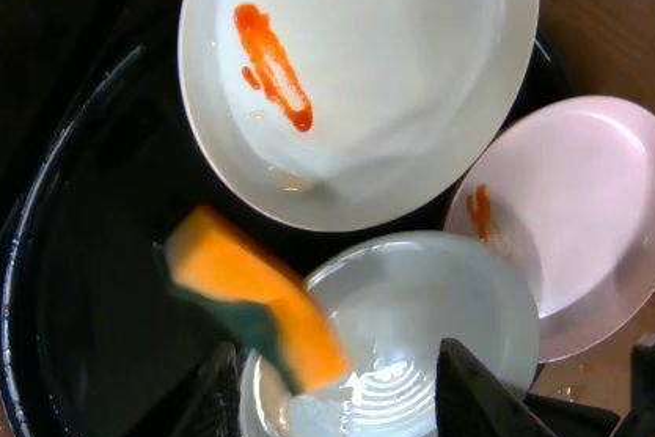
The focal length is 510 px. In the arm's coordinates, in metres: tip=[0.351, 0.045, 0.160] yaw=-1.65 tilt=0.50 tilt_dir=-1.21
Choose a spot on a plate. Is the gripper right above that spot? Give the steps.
Plate: pixel (358, 21)
Where the gripper would land: (180, 176)
Gap right in the picture ≈ 0.087 m
Gap up in the picture ≈ 0.074 m
Picture right, in the arm's axes = (cos(yaw), sin(yaw)) = (cos(-1.65), sin(-1.65)) = (-0.079, -0.997)
Picture up, in the arm's axes = (-sin(yaw), cos(yaw)) = (0.997, -0.079)
Move = gap right · picture right + gap up · picture up = 0.087 · (-0.079, -0.997) + 0.074 · (0.997, -0.079) = (0.067, -0.093) m
Goal = tip + move = (0.351, 0.045) + (0.067, -0.093) = (0.418, -0.048) m
Length of the move = √(0.067² + (-0.093)²) = 0.115 m
Lined up (within 0.02 m)? 0.115 ≥ 0.02, so no
